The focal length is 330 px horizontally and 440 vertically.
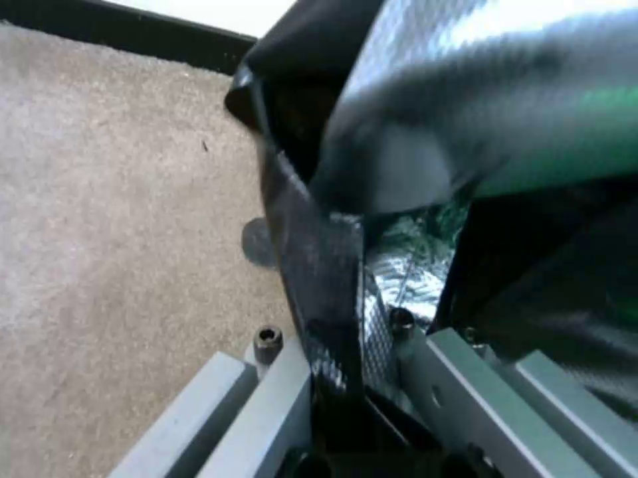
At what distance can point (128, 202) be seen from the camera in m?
0.37

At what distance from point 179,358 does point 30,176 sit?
24.7 centimetres

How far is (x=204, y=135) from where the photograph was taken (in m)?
0.45

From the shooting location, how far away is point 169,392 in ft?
0.95

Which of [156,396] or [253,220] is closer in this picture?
[156,396]

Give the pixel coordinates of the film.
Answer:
[319,265]

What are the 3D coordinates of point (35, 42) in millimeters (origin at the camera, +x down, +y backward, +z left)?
(-216, -464, 406)

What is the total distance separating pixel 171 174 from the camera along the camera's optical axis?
1.330ft

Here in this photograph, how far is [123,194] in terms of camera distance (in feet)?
1.23

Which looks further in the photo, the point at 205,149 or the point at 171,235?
the point at 205,149

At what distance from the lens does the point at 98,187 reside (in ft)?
1.23

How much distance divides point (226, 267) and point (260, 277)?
0.04 m

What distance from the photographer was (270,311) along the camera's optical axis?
1.145 ft

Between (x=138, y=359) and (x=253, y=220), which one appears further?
(x=253, y=220)

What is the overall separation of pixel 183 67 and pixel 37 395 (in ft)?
1.28

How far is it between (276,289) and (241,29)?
1.069 ft

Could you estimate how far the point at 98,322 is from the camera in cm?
30.6

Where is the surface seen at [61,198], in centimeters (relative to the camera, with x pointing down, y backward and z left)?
(-3.7, -35.8, 28.4)
